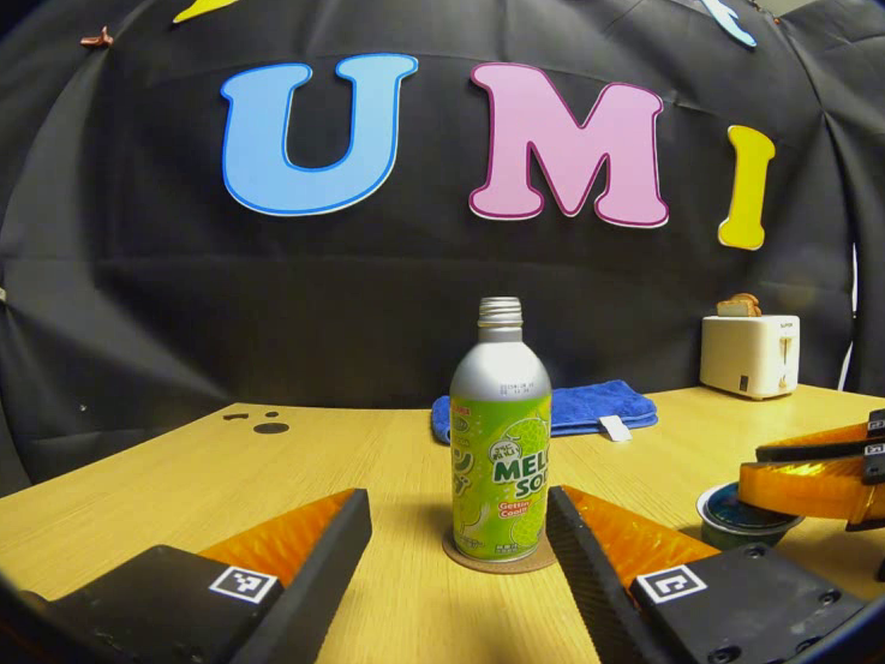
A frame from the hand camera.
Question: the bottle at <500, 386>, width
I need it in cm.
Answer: 5.7 cm.

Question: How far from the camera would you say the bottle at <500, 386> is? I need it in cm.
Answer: 20.5 cm.

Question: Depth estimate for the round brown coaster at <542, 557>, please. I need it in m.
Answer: 0.209 m.

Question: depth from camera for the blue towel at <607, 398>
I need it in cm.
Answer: 57.2 cm.

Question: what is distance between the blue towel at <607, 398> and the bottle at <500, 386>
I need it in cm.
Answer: 44.0 cm.

